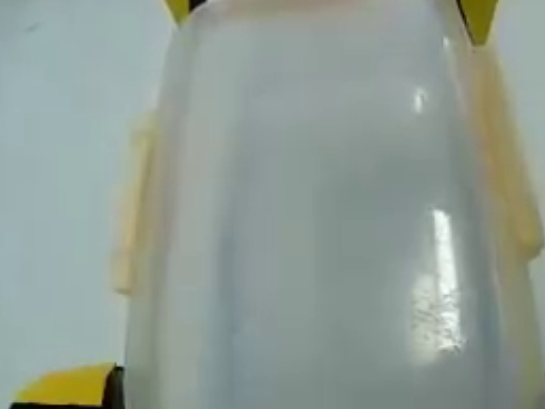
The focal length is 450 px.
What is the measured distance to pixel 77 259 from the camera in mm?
234

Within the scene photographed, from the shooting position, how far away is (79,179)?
0.853 feet

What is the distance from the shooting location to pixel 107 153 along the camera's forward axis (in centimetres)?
26.0

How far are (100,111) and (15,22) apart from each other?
0.27m

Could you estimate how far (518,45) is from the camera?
0.19m

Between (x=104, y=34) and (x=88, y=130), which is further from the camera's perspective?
(x=104, y=34)

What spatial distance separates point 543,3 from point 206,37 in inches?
7.18

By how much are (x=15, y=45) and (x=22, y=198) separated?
0.21 meters

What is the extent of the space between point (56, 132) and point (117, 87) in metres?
0.06

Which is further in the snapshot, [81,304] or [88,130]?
[88,130]

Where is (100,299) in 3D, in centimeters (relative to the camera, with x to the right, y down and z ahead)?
(-9.0, 5.0, 21.8)

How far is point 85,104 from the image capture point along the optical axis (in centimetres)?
29.0

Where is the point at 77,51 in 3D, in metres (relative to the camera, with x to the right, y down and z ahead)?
(-0.162, -0.119, 0.327)

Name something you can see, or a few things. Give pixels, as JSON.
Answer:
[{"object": "clear box", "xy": [331, 225]}, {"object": "yellow latches", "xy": [501, 162]}]

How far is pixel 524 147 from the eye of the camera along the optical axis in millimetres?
170

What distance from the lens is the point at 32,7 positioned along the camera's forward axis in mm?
417

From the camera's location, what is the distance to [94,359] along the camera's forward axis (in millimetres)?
205

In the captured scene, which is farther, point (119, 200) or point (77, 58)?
point (77, 58)
